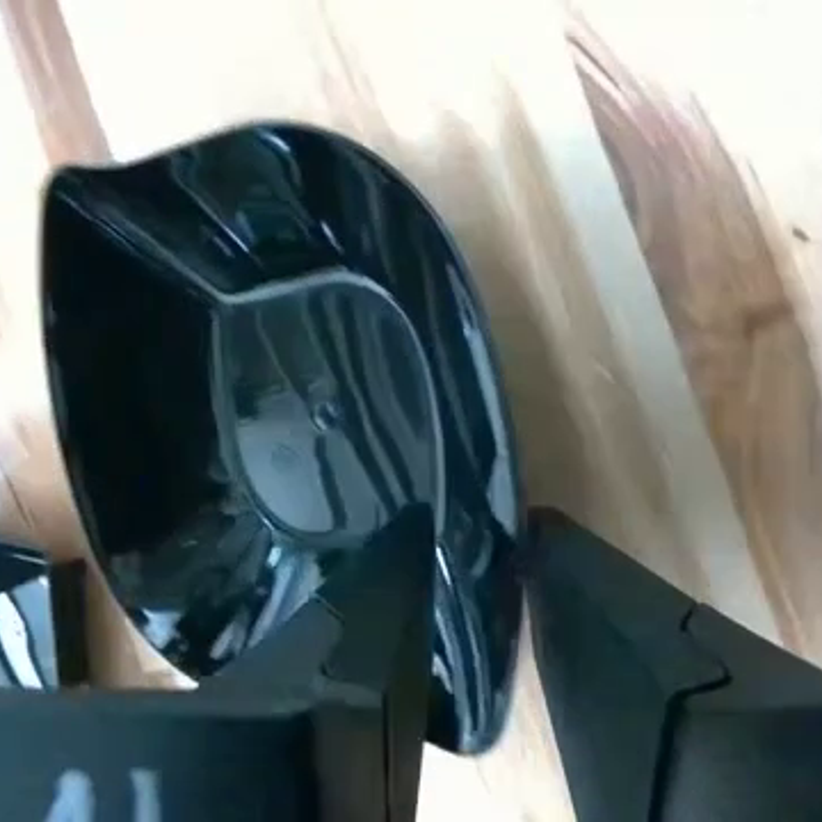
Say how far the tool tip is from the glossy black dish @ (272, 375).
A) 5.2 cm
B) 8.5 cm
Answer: A) 5.2 cm
